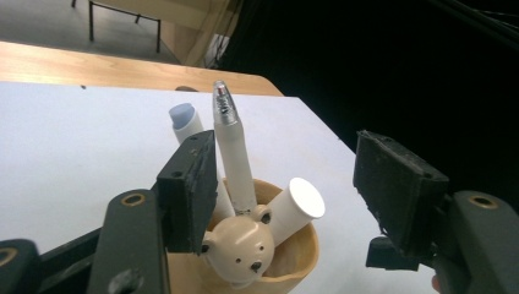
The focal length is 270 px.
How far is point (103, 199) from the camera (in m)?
0.196
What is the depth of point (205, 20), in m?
1.585
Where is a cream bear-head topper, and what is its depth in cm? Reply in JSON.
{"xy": [240, 245], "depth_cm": 10.4}
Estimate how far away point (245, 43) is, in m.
1.432
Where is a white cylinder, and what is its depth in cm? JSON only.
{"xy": [298, 205], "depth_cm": 14.4}
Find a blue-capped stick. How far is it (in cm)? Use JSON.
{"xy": [184, 121], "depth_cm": 9.6}
